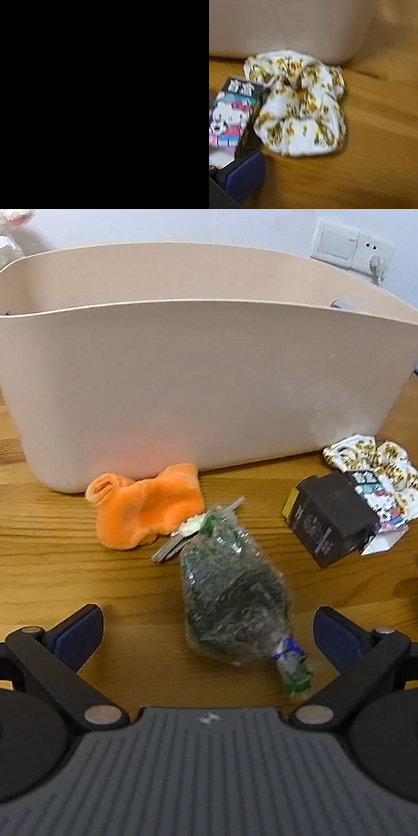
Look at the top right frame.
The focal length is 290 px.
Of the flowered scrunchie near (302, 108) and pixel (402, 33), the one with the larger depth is pixel (402, 33).
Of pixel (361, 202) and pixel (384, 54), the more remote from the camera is pixel (384, 54).
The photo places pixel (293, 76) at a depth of 19.4 centimetres.
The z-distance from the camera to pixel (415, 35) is 28.6 centimetres.
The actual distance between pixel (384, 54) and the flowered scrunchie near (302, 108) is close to 10.9 centimetres.
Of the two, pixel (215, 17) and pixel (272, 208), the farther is pixel (215, 17).
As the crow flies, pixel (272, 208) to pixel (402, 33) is 21.5 centimetres.
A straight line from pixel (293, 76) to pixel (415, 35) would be 15.8 centimetres long.
